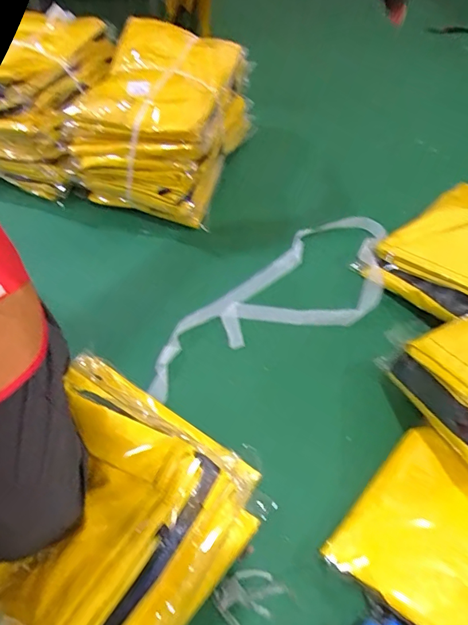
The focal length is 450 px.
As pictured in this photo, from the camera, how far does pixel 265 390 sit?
2.426 ft

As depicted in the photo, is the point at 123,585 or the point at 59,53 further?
the point at 59,53

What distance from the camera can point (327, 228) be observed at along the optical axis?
920 mm

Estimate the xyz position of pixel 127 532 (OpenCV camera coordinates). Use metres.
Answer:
(-0.102, 0.210, 0.432)

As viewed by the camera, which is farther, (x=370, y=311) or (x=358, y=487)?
(x=370, y=311)

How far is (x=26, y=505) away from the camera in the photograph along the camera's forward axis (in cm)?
42.1

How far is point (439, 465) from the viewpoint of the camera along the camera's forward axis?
596 mm

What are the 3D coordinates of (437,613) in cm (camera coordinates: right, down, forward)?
(22.4, 33.1, 49.9)

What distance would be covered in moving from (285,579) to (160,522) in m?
0.248

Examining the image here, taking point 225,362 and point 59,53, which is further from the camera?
point 59,53

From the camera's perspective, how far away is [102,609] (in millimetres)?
396

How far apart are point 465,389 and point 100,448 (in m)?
0.441

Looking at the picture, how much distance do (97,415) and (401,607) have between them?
405 millimetres

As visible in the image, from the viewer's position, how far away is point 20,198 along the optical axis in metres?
0.945

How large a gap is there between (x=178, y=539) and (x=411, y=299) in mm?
562

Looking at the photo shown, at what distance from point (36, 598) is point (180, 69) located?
864 millimetres

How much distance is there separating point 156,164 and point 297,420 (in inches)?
20.30

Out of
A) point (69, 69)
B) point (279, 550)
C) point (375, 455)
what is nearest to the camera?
point (279, 550)

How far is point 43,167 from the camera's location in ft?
2.952

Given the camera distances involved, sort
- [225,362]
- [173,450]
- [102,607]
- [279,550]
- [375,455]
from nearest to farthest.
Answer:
[102,607]
[173,450]
[279,550]
[375,455]
[225,362]

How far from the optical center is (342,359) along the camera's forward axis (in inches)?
29.48

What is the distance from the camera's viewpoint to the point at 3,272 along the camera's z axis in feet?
1.570

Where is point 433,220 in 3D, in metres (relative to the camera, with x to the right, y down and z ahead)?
(0.372, -0.171, 0.843)
